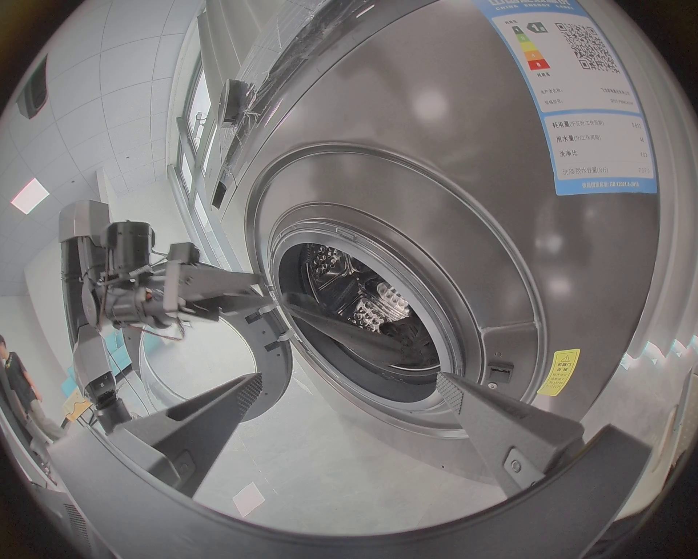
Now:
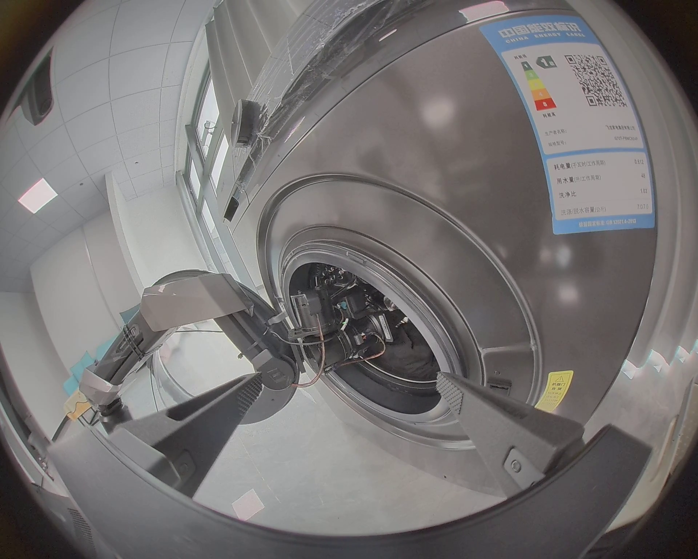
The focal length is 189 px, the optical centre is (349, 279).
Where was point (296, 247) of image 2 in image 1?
[285, 228]
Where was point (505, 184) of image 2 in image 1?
[504, 146]
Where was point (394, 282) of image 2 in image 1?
[388, 260]
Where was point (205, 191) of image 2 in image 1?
[197, 183]
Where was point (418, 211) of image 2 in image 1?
[412, 178]
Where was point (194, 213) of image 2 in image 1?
[187, 207]
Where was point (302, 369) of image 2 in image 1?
[295, 360]
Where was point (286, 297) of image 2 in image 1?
[276, 284]
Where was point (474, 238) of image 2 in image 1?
[473, 205]
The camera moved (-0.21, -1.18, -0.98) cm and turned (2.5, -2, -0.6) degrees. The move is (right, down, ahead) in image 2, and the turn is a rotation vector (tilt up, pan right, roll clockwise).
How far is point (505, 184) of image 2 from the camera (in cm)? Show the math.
In image 1: (504, 146)
Lens distortion: too large to triangulate
Estimated depth ≈ 7.0 cm
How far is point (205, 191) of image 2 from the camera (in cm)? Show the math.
In image 1: (197, 183)
Lens distortion: too large to triangulate
Estimated depth ≈ 199.9 cm
